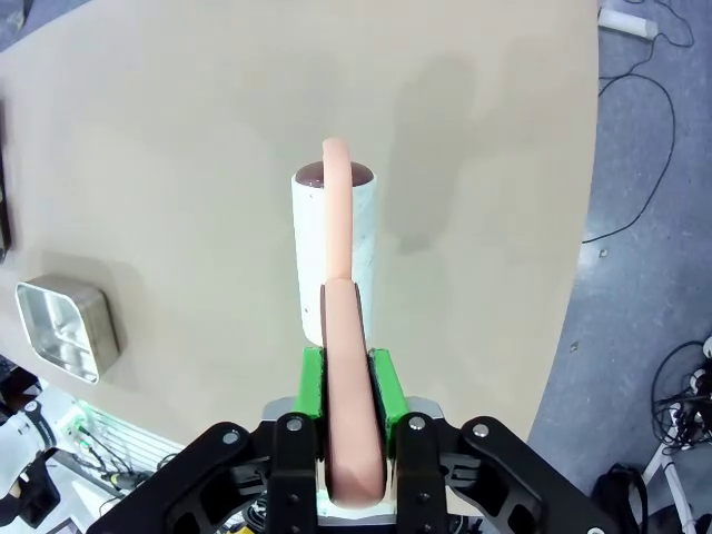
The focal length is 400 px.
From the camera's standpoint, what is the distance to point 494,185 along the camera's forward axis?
298mm

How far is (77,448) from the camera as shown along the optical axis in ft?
2.60

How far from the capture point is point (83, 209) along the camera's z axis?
0.41 m

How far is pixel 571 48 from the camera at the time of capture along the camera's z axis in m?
0.24

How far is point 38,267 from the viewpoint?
18.91 inches

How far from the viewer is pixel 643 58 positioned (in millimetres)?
838

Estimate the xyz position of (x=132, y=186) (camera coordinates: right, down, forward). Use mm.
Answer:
(-243, -95, 382)

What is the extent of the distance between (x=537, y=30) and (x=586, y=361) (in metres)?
1.24

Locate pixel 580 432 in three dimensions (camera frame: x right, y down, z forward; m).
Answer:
(0.846, 0.603, 1.293)

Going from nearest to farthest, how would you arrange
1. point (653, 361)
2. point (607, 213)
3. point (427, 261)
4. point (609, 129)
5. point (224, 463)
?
point (224, 463) → point (427, 261) → point (609, 129) → point (607, 213) → point (653, 361)

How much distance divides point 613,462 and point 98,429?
5.998ft

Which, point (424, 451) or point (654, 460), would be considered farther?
point (654, 460)

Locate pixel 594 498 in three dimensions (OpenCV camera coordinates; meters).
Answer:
(1.006, 0.956, 1.313)

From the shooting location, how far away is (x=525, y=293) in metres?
0.32

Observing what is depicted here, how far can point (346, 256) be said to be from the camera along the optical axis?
0.18 meters

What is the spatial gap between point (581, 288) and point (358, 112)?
1.09 meters

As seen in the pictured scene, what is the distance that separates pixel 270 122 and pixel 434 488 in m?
0.32

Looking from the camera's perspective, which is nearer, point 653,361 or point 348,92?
point 348,92

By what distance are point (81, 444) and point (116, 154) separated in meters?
0.83

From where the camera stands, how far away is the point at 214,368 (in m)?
0.44

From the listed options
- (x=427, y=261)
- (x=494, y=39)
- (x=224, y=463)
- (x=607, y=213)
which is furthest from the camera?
(x=607, y=213)

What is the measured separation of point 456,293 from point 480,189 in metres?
0.09

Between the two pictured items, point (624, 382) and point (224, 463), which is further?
point (624, 382)
